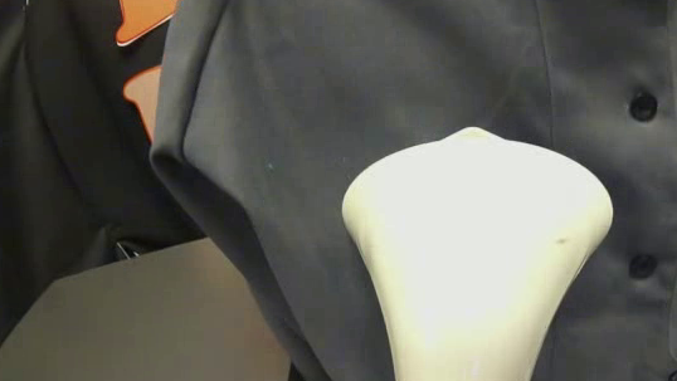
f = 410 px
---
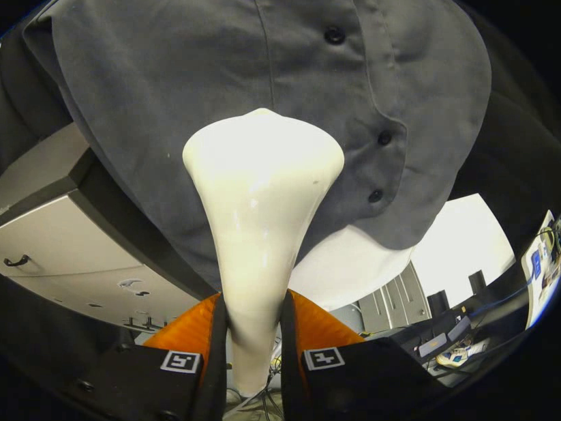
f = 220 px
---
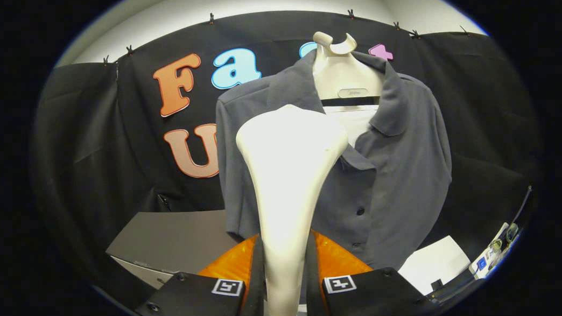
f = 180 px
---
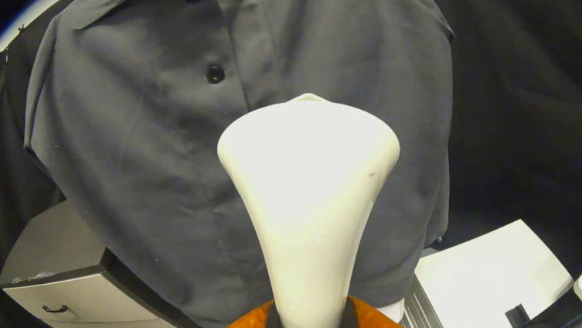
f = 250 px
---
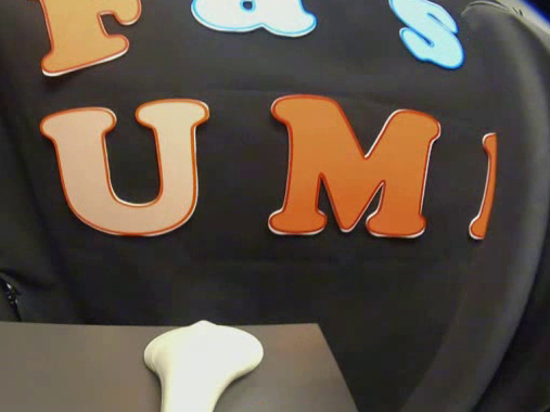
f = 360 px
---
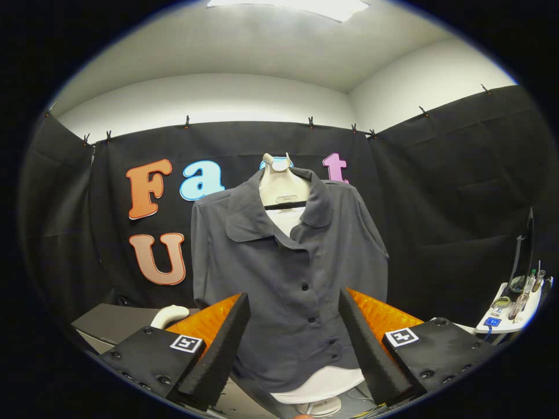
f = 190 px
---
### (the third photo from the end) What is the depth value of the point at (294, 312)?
10.6 centimetres

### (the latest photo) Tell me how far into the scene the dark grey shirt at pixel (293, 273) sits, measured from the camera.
34.8 centimetres

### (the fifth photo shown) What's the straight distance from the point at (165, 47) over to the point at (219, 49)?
10.9 centimetres

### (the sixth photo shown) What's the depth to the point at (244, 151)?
110.5 centimetres

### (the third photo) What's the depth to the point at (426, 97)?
22.2 centimetres

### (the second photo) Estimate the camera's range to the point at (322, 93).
12.8 centimetres

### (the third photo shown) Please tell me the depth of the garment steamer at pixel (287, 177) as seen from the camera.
12.2 centimetres

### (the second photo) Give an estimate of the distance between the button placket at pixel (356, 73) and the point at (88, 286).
47.5 centimetres

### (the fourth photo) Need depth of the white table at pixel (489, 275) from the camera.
49.1 centimetres

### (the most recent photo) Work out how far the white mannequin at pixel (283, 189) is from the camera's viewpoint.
42.6 centimetres

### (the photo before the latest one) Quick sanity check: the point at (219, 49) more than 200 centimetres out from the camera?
Nope

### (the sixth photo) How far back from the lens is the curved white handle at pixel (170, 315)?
41.8 centimetres

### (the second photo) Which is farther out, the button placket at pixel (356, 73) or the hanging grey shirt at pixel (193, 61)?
The button placket

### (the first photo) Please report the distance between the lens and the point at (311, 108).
17.9 centimetres

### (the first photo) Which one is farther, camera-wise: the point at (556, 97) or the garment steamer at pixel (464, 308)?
The point at (556, 97)

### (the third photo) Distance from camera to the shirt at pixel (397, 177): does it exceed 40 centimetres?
Nope

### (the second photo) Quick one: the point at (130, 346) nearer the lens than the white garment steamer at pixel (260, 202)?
Yep

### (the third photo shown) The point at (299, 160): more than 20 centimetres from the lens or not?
Nope

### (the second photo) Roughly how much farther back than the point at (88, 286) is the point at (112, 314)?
15.1 centimetres

